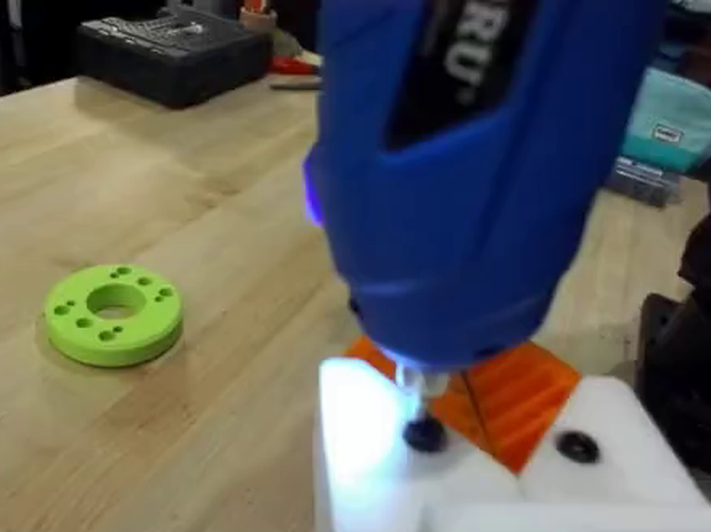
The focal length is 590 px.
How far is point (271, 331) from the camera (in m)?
0.42
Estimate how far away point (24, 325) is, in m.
0.39
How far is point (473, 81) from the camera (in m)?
0.09
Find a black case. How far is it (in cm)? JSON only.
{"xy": [179, 57], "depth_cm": 68.7}
